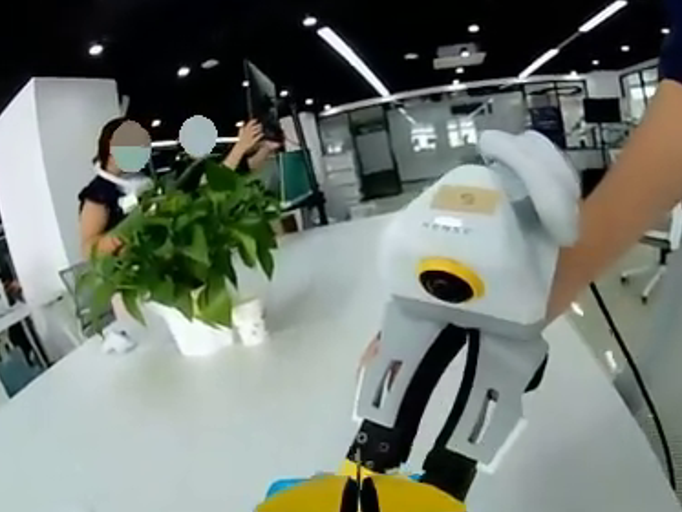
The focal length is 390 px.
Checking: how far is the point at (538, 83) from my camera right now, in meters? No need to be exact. 4.80 m
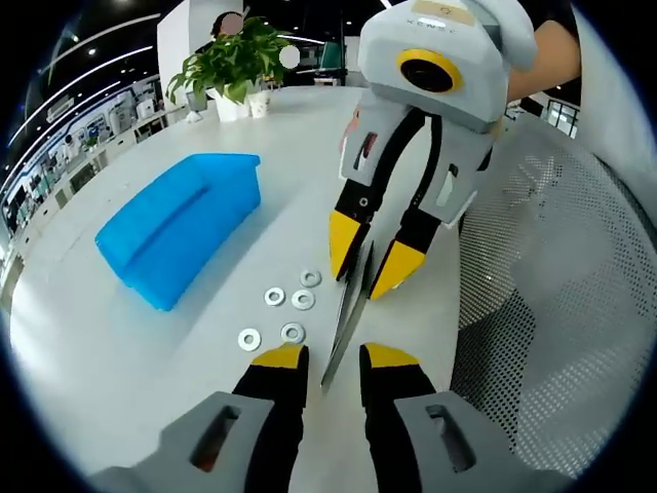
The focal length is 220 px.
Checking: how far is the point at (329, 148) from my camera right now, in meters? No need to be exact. 0.33 m
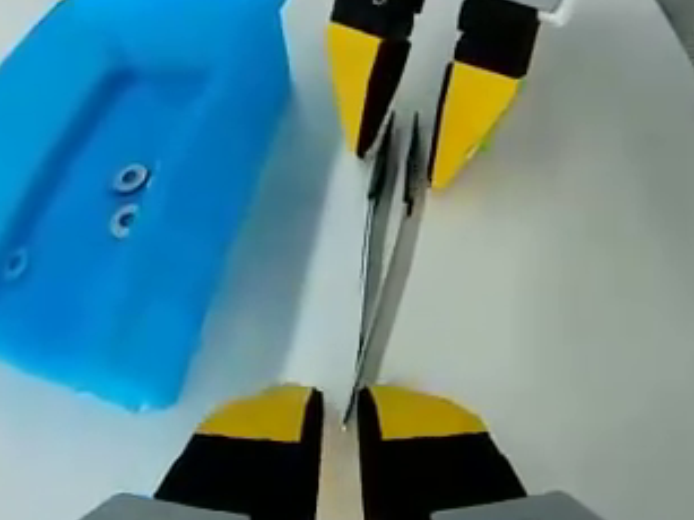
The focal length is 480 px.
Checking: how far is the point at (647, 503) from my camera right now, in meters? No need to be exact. 0.11 m
